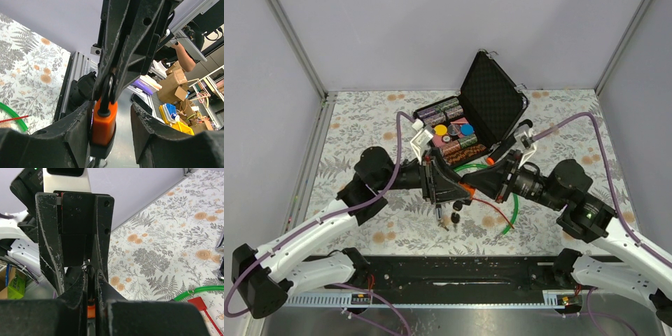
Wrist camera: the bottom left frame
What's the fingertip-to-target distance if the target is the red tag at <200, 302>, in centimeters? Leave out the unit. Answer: 37.1
